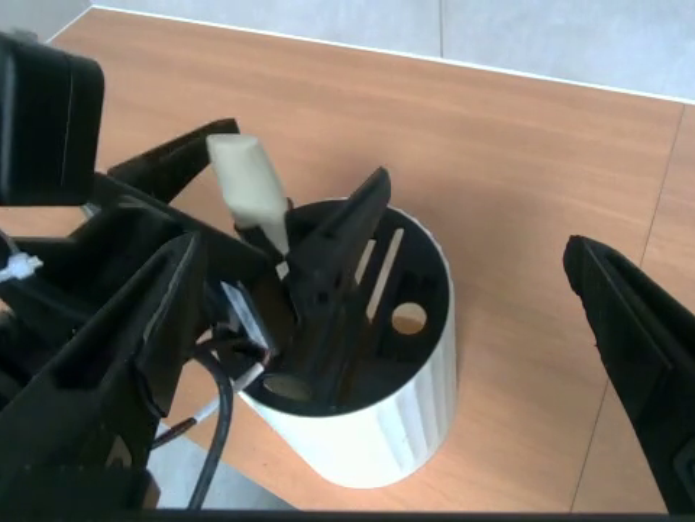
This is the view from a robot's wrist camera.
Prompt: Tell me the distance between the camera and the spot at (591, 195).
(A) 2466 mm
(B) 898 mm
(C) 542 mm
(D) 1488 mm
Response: C

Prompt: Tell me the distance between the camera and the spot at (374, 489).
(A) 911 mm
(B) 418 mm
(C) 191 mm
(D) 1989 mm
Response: B

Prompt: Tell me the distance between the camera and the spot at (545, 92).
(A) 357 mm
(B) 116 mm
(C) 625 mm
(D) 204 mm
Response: C

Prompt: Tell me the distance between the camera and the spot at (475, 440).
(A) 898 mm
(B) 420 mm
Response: B

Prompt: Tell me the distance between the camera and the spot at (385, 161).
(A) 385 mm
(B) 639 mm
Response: B

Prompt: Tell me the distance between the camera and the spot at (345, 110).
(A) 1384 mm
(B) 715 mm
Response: B

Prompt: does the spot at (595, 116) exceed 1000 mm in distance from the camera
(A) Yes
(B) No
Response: B

